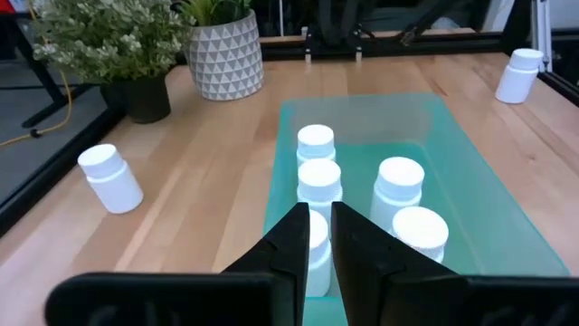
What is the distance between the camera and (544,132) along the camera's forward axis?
38.9cm

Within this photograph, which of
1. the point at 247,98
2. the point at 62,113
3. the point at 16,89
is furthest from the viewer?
the point at 16,89

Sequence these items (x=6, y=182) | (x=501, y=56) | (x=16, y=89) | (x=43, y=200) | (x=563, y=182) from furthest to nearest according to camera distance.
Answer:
(x=16, y=89) > (x=6, y=182) > (x=501, y=56) > (x=43, y=200) > (x=563, y=182)

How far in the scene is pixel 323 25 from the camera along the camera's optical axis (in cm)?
59.6

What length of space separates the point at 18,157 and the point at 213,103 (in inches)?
94.07

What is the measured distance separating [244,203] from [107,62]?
0.819 feet

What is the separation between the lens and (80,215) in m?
0.33

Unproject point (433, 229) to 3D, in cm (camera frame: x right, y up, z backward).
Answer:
(9.6, -4.3, -19.8)

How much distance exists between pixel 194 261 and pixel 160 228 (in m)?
0.06

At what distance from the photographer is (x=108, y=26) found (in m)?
0.36

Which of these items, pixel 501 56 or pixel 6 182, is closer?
pixel 501 56

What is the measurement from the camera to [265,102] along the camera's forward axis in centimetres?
51.0

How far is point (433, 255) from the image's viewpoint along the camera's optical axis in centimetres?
19.0

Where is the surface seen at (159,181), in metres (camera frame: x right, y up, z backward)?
(-0.166, -0.020, -0.367)

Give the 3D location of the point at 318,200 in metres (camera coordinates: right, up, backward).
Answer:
(0.023, -0.029, -0.246)

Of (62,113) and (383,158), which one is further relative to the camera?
(62,113)

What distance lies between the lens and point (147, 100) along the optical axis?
1.488 feet

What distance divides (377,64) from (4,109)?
3558 millimetres

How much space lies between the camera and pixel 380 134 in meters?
0.39

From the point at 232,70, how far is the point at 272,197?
31.7 cm

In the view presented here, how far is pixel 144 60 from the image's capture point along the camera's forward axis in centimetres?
38.5

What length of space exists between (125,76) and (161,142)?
3.99 inches

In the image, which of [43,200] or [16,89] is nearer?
[43,200]
